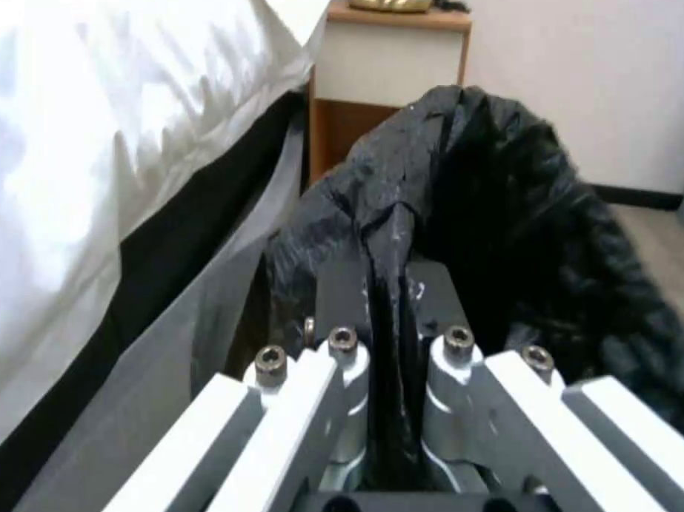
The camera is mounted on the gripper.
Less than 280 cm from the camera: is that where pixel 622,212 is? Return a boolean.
true
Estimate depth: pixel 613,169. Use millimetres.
Approximately 1227 mm.
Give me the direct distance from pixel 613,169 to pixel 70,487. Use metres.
About 1.54 m apart.
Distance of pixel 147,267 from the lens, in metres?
Roughly 0.47 m from the viewpoint.
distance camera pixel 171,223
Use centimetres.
Looks like 50 cm.
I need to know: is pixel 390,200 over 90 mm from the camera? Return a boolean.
true
